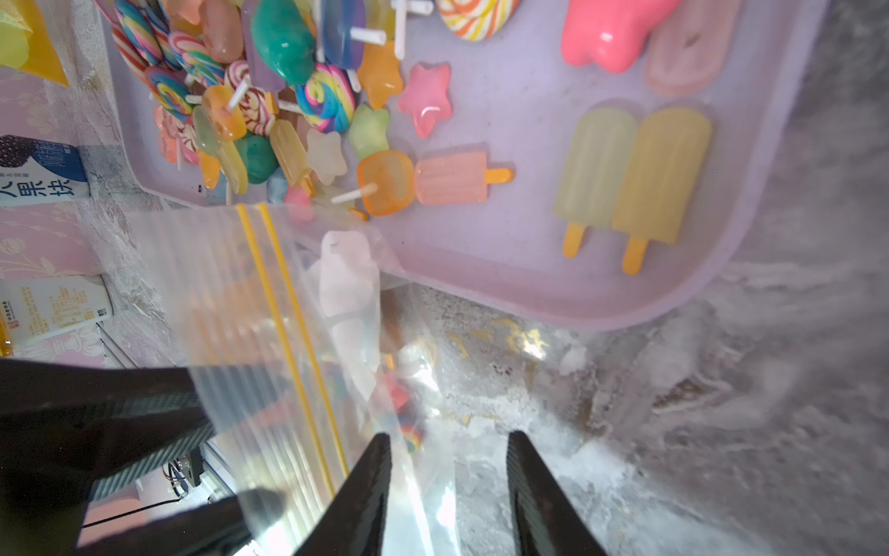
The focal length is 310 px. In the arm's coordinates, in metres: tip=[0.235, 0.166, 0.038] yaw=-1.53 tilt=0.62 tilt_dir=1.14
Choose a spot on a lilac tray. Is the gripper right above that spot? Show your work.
Lilac tray: at (483, 251)
Going straight down, the gripper lands at: (490, 398)
Error right in the image ≈ -0.002 m
Error up in the image ≈ 0.054 m
Image right, in the arm's axes = (cos(yaw), sin(yaw)) = (cos(-1.53), sin(-1.53)) = (0.041, -0.999)
Image up, in the arm's axes = (-sin(yaw), cos(yaw)) = (0.999, 0.041)
Move = error right × image right + error up × image up = -0.002 × (0.041, -0.999) + 0.054 × (0.999, 0.041) = (0.054, 0.004) m
Target = tip + move = (0.235, 0.166) + (0.054, 0.004) = (0.289, 0.170) m
Distance to move = √(0.054² + 0.004²) = 0.054 m
Lined up (within 0.02 m)? 0.054 ≥ 0.02, so no
